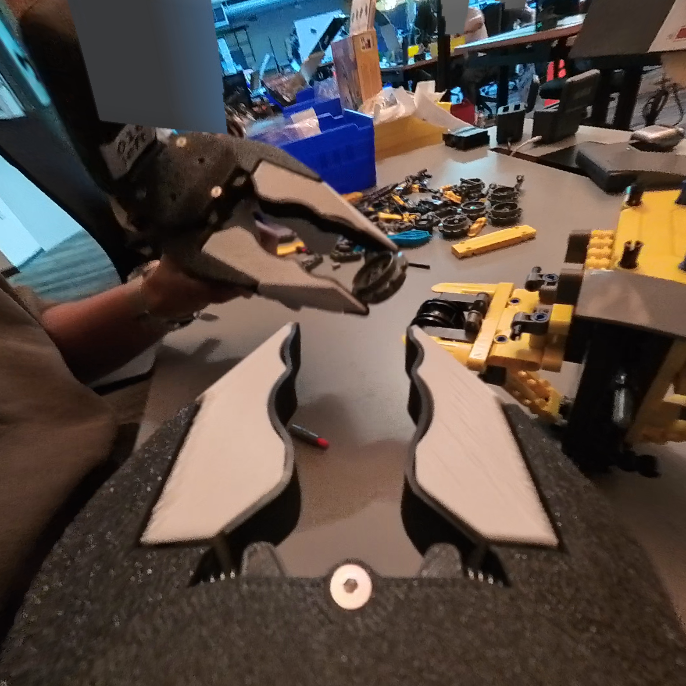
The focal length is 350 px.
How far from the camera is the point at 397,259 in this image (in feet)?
0.678

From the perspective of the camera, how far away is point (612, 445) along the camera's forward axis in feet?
0.519

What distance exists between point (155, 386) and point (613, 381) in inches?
13.64

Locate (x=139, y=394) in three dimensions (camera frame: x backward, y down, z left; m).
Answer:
(-0.371, 0.053, 0.207)

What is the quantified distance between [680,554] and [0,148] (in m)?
1.401

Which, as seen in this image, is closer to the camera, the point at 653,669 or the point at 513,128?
the point at 653,669

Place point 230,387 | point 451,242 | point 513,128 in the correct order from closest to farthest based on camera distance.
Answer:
1. point 230,387
2. point 451,242
3. point 513,128

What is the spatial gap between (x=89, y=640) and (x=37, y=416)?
251mm

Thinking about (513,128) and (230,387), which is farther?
(513,128)

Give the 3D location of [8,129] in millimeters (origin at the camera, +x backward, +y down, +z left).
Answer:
(-1003, -558, 871)

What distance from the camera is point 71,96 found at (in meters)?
0.161

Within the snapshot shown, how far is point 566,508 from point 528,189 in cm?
54.0

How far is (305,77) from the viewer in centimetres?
229.5

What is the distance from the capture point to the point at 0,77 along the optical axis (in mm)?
3979

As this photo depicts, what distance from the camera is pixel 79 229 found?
444.5 centimetres

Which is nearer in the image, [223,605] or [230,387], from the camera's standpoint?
[223,605]

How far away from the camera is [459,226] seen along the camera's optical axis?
42.6 centimetres

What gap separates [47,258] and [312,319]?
183.46 inches

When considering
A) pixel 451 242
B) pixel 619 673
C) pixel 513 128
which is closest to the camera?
pixel 619 673

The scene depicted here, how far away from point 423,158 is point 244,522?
806 millimetres

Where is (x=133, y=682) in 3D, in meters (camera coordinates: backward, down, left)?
(-0.042, 0.041, 0.025)

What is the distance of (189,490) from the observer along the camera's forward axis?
7.0 cm

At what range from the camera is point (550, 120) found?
0.604 m
